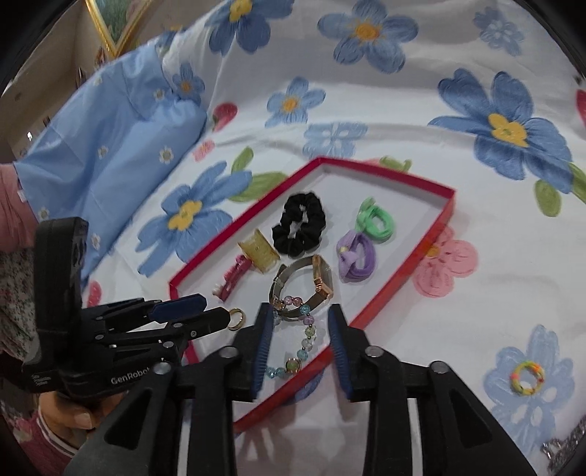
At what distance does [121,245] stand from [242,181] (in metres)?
0.356

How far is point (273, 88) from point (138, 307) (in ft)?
1.682

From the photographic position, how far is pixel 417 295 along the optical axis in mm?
163

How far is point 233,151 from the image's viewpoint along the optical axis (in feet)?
1.515

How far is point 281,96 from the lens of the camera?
1.389 feet

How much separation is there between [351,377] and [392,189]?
0.765 feet

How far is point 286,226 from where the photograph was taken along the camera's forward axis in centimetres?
25.9

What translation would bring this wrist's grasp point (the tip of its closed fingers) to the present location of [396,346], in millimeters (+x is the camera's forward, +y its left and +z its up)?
(16, -72, -34)

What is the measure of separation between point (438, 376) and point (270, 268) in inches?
8.04

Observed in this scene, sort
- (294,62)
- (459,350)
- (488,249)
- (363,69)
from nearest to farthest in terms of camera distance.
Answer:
(459,350) < (488,249) < (363,69) < (294,62)

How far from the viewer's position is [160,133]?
0.508 m

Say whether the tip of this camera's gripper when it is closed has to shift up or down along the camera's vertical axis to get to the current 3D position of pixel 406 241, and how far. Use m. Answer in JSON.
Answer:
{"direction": "up", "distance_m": 0.046}

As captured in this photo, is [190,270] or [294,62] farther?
[294,62]

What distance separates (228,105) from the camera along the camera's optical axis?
1.695ft

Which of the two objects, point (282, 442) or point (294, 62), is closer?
point (282, 442)

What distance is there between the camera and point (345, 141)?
329 mm

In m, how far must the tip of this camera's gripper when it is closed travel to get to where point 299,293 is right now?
0.082

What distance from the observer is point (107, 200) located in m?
0.451

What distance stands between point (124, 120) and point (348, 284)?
0.891 meters

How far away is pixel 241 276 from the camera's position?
257 mm

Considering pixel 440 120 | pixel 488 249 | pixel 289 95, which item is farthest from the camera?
pixel 289 95

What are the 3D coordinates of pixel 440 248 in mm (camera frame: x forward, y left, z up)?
(178, -131, 3)

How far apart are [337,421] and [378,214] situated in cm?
19.6

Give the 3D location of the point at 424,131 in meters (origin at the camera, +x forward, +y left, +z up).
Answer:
(0.255, -0.183, 0.174)

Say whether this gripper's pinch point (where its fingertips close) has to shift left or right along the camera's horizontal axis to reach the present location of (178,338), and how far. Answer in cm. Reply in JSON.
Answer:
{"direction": "left", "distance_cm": 7.9}

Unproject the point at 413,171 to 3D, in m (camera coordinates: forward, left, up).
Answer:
(0.241, -0.143, 0.098)

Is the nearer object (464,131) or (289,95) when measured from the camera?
(464,131)
